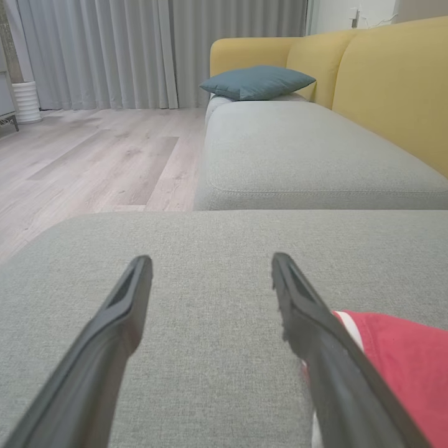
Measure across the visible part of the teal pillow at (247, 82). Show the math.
Real size ≈ 65.5 cm
Edge pixels: (200, 85), (315, 80)
Size in pixels = √((315 − 200)² + (85 − 80)²) = 115 px
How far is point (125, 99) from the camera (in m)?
3.56
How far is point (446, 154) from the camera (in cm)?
71.3
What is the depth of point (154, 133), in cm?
247.2
